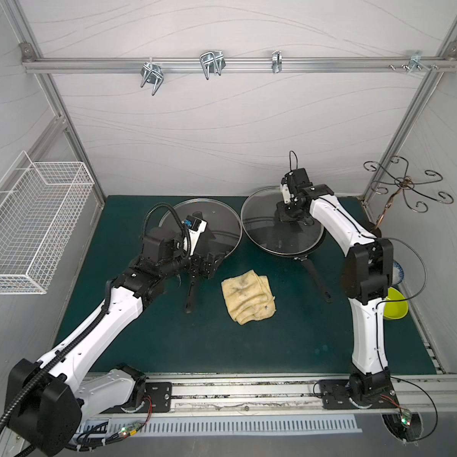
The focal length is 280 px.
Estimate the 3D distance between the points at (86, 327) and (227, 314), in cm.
50.9
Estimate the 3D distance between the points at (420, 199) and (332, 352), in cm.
50.8
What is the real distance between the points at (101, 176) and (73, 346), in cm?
88.5
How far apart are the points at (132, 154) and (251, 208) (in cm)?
50.6
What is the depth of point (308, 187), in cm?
75.2
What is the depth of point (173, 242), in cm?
61.9
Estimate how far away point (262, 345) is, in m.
0.846
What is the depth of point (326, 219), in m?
0.678
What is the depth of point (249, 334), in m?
0.866
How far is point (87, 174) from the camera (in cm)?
79.6
